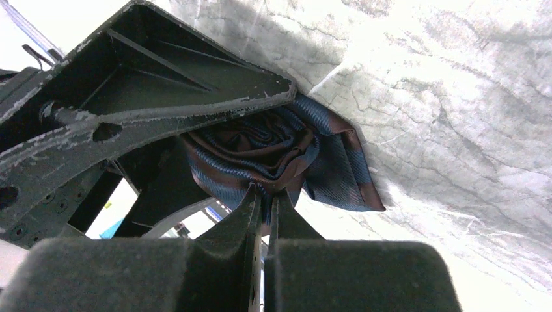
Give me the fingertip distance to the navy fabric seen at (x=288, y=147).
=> Approximately 1 inch.
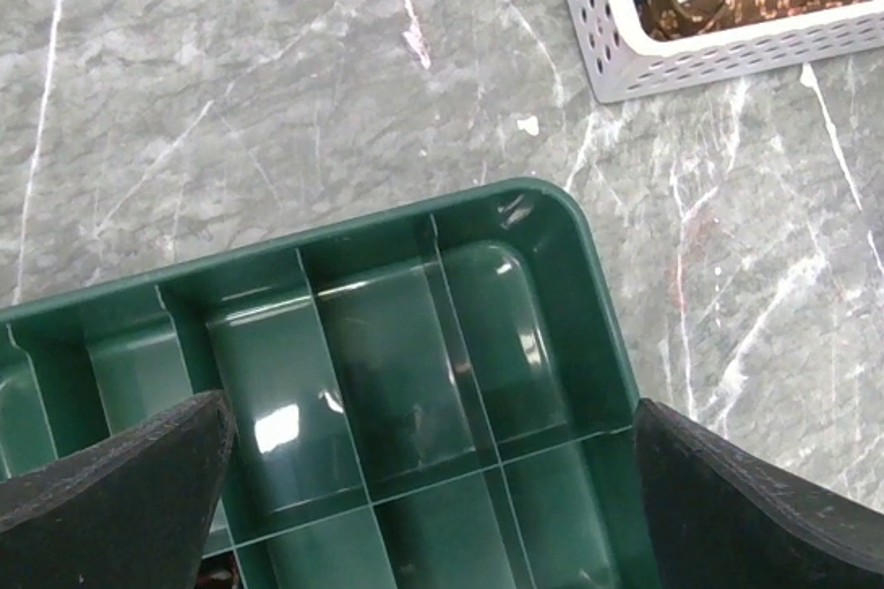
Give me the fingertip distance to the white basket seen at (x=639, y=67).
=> Approximately 10 inches.
